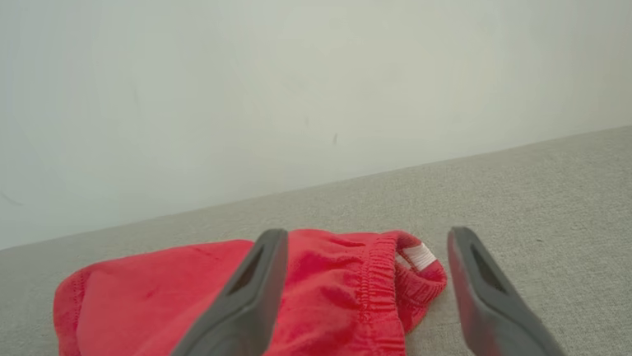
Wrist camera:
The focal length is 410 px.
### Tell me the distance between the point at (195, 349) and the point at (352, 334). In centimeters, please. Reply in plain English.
The distance of the point at (195, 349) from the point at (352, 334) is about 11 centimeters.

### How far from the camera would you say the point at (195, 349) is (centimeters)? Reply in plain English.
The point at (195, 349) sits 7 centimeters from the camera.

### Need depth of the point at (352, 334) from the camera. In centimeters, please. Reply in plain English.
The range from the camera to the point at (352, 334) is 17 centimeters.

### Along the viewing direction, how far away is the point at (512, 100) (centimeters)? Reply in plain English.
The z-distance from the camera to the point at (512, 100) is 50 centimeters.

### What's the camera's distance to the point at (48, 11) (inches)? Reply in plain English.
The range from the camera to the point at (48, 11) is 23 inches.

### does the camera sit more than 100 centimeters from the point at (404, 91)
no

